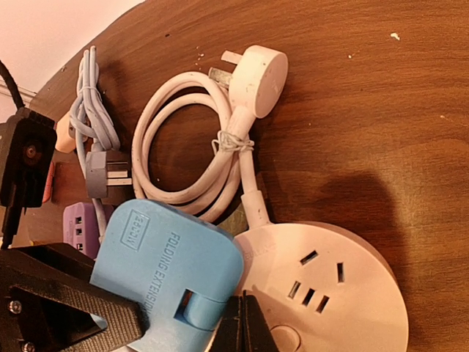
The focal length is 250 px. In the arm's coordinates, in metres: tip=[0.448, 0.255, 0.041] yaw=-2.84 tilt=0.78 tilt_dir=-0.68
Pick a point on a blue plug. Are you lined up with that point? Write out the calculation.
Blue plug: at (165, 268)
Where the gripper would land if it went straight down: (272, 289)
Error right in the picture ≈ -0.017 m
Error up in the picture ≈ 0.018 m
Picture right, in the arm's axes = (cos(yaw), sin(yaw)) = (cos(-2.84), sin(-2.84)) = (-0.955, -0.297)
Picture up, in the arm's axes = (-sin(yaw), cos(yaw)) = (0.297, -0.955)
Move = error right · picture right + error up · picture up = -0.017 · (-0.955, -0.297) + 0.018 · (0.297, -0.955) = (0.022, -0.012) m
Goal = tip + move = (0.448, 0.255) + (0.022, -0.012) = (0.470, 0.243) m
Distance to move = √(0.022² + (-0.012)²) = 0.025 m
Lined up (within 0.02 m)? 0.025 ≥ 0.02, so no
